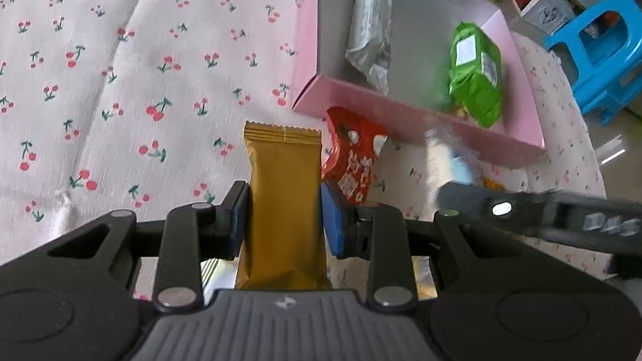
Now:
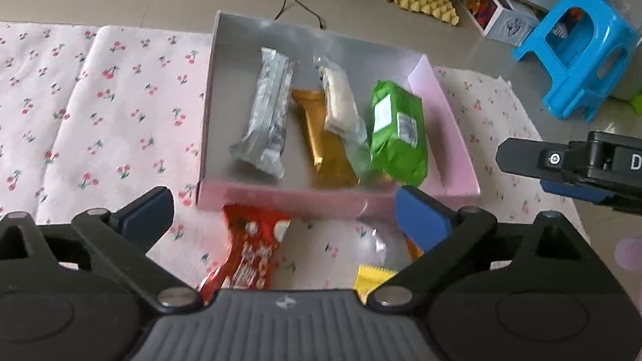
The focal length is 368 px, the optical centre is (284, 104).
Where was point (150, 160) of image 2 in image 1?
[242, 52]
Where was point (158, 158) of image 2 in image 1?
[250, 51]
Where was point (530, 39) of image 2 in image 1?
[563, 30]
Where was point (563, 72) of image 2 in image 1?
[589, 70]
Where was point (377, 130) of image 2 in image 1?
[460, 64]
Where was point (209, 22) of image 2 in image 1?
out of view
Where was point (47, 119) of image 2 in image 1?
out of view
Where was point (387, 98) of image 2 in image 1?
[471, 37]
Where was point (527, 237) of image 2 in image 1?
on the gripper
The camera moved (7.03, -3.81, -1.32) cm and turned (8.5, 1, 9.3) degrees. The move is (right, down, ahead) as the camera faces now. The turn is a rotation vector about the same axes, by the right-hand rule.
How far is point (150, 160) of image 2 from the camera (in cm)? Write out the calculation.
In image 1: (242, 52)
Lens distortion: too large to triangulate
Depth ≈ 28.2 cm
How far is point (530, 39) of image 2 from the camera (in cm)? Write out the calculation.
In image 1: (563, 30)
Lens distortion: too large to triangulate
Depth ≈ 119.1 cm
